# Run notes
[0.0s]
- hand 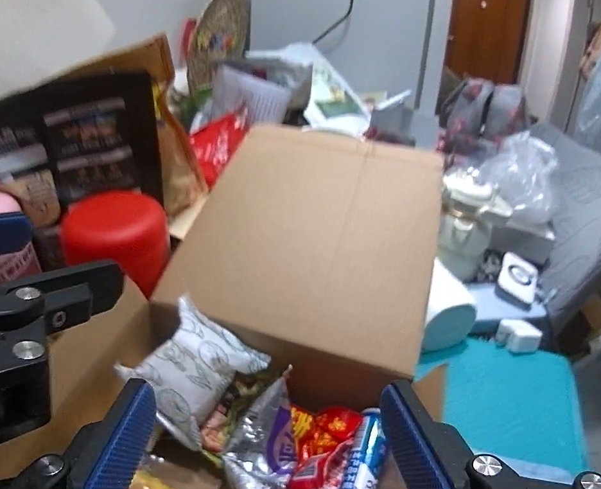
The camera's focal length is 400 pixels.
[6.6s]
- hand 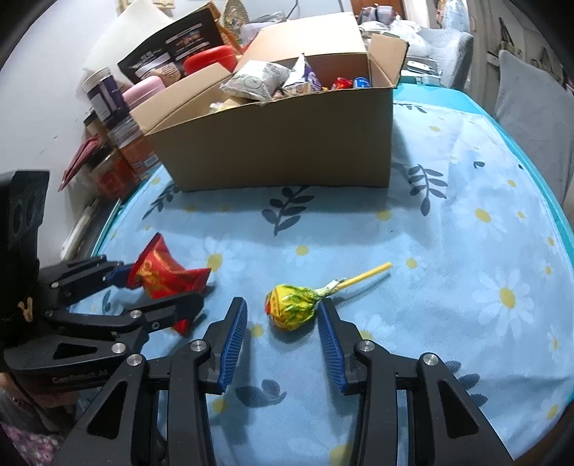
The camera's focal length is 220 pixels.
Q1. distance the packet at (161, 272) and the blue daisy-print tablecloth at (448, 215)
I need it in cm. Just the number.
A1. 21.6

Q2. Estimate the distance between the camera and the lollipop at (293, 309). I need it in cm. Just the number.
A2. 11.0

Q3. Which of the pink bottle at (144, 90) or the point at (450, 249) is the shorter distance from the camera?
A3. point at (450, 249)

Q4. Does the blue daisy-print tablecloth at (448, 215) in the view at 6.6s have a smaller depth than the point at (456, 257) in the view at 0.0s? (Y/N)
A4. Y

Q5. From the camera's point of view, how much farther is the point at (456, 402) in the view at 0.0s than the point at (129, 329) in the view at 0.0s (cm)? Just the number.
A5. 6.1

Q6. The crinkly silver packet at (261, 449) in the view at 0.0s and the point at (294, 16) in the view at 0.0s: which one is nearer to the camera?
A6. crinkly silver packet at (261, 449) in the view at 0.0s

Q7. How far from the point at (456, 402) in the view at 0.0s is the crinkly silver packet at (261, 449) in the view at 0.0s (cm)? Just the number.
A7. 22.3

